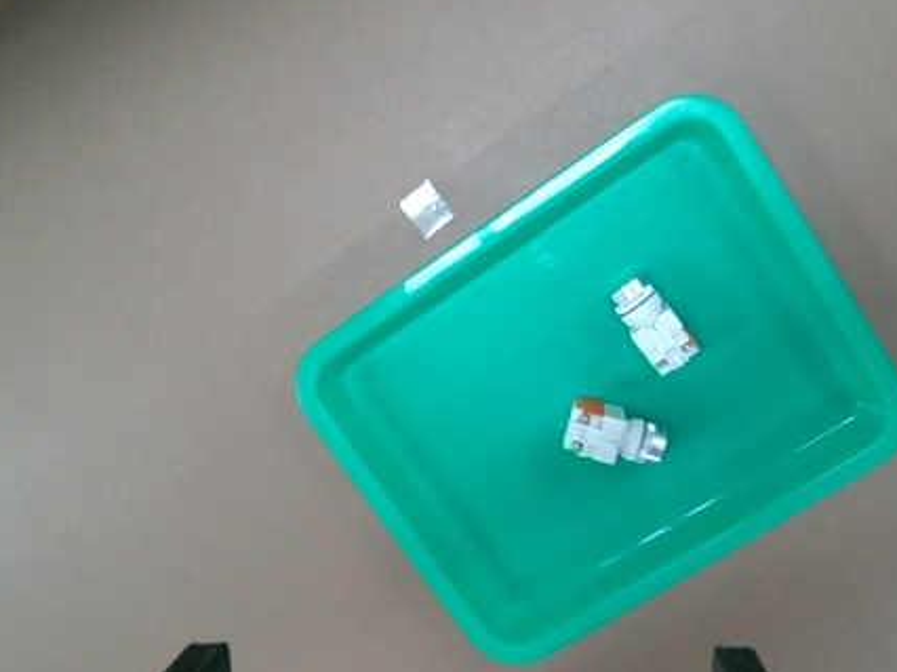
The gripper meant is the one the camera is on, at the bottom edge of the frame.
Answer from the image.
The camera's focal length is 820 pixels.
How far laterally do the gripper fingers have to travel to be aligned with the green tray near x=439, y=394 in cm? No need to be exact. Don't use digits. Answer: left by five centimetres
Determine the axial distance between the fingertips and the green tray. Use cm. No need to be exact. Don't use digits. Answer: thirty-nine centimetres
